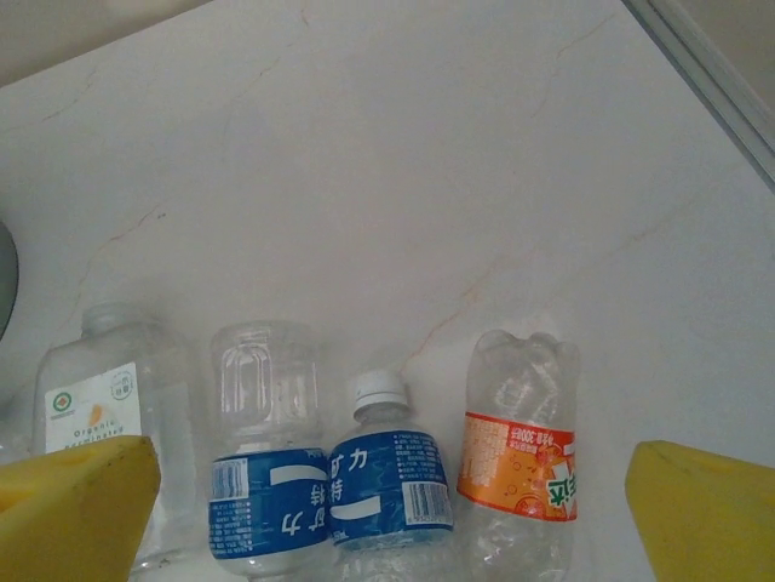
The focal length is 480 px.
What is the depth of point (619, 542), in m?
0.249
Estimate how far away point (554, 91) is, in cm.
35.7
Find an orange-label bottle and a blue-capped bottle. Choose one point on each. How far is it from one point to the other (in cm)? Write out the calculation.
Orange-label bottle: at (517, 469), depth ≈ 22.2 cm
Blue-capped bottle: at (268, 500), depth ≈ 23.0 cm
Difference in the image plane ≈ 12.0 cm
Depth difference = 23.0 − 22.2 = 0.8 cm
Straight-line distance = √(difference in the image plane² + depth difference²) = √(12.0² + 0.8²) = 12.0 cm
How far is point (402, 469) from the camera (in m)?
0.227
